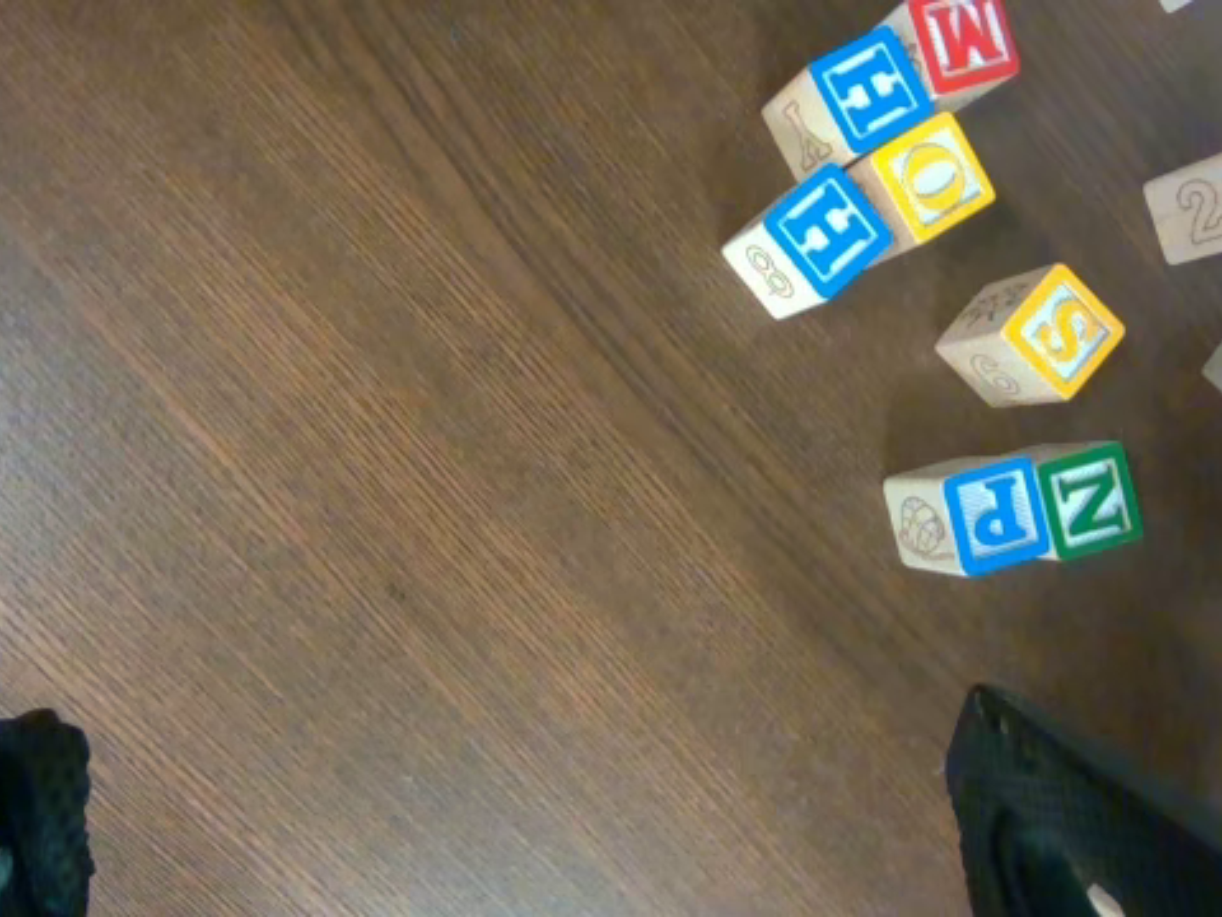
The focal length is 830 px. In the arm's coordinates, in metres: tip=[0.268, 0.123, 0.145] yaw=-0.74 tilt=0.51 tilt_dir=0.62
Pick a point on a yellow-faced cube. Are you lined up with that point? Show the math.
Yellow-faced cube: pixel (1037, 332)
Spot straight below the gripper: (427, 594)
Gap right in the picture ≈ 0.178 m
Gap up in the picture ≈ 0.079 m
Picture right, in the arm's axes = (cos(yaw), sin(yaw)) = (cos(-0.74), sin(-0.74)) = (0.738, -0.674)
Picture up, in the arm's axes = (-sin(yaw), cos(yaw)) = (0.674, 0.738)
Move = gap right × picture right + gap up × picture up = 0.178 × (0.738, -0.674) + 0.079 × (0.674, 0.738) = (0.185, -0.062) m
New position = tip + move = (0.268, 0.123) + (0.185, -0.062) = (0.453, 0.061) m
Length of the move = √(0.185² + (-0.062)²) = 0.195 m
Lined up (within 0.02 m)? 0.195 ≥ 0.02, so no
